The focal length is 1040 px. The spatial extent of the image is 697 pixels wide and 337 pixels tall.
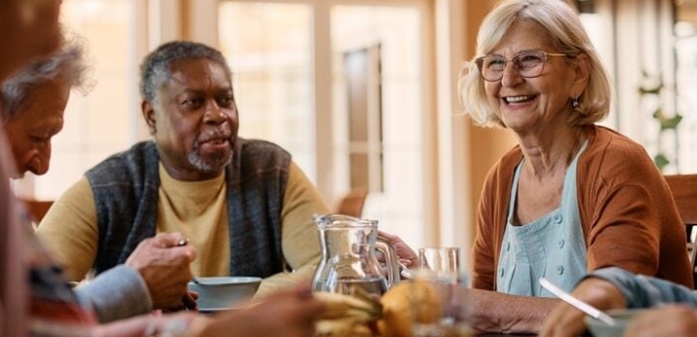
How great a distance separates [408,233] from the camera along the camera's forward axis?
22.6 feet

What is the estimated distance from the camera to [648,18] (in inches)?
218

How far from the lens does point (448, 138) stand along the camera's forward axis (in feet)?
22.1

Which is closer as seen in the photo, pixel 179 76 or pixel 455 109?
pixel 179 76

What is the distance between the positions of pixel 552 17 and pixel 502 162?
359 millimetres

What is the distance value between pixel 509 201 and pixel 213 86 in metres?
0.91

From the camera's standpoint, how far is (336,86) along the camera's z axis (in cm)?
672

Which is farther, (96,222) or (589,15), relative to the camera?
(589,15)

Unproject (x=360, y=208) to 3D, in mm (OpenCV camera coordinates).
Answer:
(41, 140, 3603)

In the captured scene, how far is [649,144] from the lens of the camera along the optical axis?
550 centimetres

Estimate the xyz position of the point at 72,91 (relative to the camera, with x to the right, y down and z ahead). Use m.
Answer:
(-0.64, -0.18, 2.45)

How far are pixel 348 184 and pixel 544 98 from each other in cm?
443

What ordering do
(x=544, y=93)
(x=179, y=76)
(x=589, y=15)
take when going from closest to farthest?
(x=544, y=93) → (x=179, y=76) → (x=589, y=15)

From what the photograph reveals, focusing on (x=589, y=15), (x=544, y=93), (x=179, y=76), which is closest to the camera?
(x=544, y=93)

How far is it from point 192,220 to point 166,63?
0.44 meters

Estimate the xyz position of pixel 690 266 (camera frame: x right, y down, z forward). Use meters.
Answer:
(0.65, 0.19, 1.95)

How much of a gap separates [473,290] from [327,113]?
490 centimetres

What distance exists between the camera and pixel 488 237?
7.77 ft

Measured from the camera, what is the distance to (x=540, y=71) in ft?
7.51

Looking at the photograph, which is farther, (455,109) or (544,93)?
(455,109)

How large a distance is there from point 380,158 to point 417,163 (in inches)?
10.0

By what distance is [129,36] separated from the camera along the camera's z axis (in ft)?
20.6

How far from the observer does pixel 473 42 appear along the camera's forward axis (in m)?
6.75
